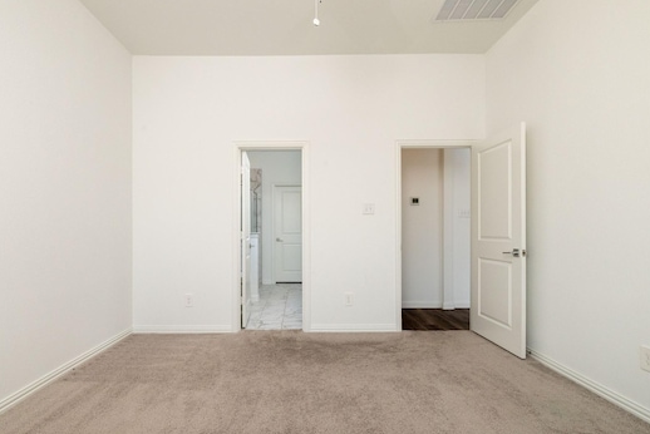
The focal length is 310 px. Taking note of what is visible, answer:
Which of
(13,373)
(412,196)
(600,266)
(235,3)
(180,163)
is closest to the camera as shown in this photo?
(13,373)

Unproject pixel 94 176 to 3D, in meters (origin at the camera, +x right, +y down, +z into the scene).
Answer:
(-1.93, -0.33, 2.47)

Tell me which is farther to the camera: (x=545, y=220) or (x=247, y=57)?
(x=247, y=57)

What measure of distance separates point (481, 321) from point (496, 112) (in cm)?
205

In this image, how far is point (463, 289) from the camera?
4335 millimetres

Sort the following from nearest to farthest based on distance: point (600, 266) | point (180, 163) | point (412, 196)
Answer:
point (600, 266), point (180, 163), point (412, 196)

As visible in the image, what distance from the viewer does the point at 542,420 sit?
5.48ft

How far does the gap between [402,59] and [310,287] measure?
2544 millimetres

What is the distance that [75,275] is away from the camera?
220cm

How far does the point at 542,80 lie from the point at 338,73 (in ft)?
5.79

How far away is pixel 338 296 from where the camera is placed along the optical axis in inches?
124

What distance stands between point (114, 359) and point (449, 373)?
2.60 meters

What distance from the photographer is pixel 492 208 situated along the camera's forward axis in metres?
2.92

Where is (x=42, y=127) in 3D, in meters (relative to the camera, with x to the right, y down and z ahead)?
(-1.89, -0.59, 1.97)

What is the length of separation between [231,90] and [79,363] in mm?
2783

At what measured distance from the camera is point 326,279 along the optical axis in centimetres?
316

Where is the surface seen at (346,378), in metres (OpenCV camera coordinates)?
(0.15, 1.14, 2.10)

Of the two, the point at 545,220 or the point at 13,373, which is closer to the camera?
the point at 13,373

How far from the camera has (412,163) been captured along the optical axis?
14.6 feet

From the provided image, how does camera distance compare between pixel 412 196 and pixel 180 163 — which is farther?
pixel 412 196

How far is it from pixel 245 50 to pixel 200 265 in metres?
2.21

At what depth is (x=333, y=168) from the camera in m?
3.23

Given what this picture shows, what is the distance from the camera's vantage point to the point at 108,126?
2.69 meters
